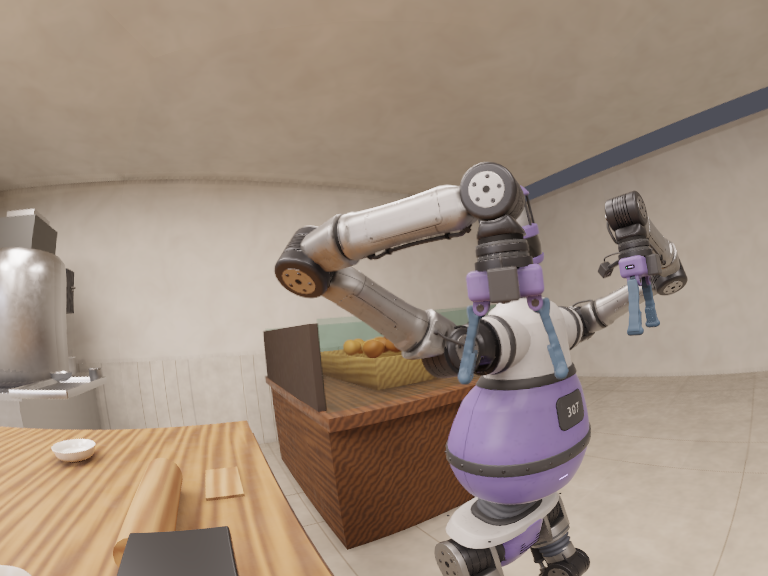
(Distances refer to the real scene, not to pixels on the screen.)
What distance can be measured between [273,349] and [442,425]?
1.47m

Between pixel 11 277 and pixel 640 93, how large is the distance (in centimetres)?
562.3

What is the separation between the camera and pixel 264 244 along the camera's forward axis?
384.8 cm

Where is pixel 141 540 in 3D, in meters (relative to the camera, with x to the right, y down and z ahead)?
(-0.167, 0.174, 0.146)

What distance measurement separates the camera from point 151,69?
167.7cm

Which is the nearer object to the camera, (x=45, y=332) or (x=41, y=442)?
(x=41, y=442)

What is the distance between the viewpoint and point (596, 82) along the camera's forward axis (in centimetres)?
225.3

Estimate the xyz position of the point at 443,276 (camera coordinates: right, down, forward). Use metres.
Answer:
(0.892, -0.172, 5.051)

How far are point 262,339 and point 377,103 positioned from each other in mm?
2761

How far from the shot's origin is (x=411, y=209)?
16.27 inches

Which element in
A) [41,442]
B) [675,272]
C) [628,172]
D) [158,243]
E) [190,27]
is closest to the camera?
[675,272]

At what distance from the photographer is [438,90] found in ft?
8.31

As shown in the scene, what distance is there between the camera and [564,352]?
2.369 ft

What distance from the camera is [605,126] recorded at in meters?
2.98

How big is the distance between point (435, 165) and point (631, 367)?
4.15m

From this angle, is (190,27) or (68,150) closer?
(190,27)

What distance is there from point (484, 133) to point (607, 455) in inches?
129.79

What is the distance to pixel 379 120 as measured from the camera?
295.2 cm

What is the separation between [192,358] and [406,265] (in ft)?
9.96

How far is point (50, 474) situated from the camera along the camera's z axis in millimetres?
500

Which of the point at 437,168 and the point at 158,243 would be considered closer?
the point at 158,243

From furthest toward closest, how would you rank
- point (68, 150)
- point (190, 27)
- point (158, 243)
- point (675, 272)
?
1. point (158, 243)
2. point (68, 150)
3. point (190, 27)
4. point (675, 272)

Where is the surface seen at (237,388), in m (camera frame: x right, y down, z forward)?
(-1.632, 1.120, 3.442)
